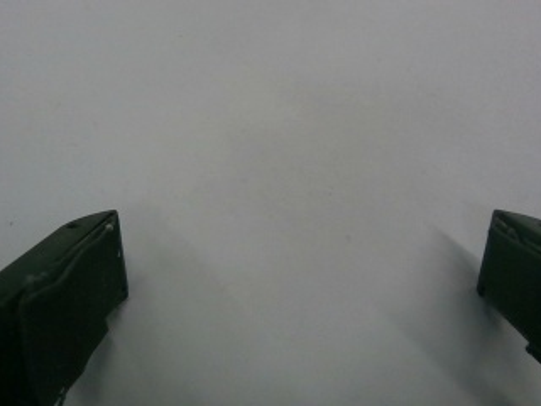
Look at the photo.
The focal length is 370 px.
From the viewpoint of this photo, point (284, 26) is 14.3 centimetres away.
Between point (122, 44) and point (415, 335), the distance is 13.9 centimetres.
Of point (524, 239) and point (122, 44), the one in front from the camera's view is point (524, 239).
Seen from the camera, point (465, 168) lies at a depth of 11.3 centimetres.
The camera is separated from point (415, 335) by 9.2 centimetres.
Relative to the camera, point (271, 254) sits at a depth of 10.0 centimetres.
The range from the camera to point (186, 307) is 9.5 centimetres.
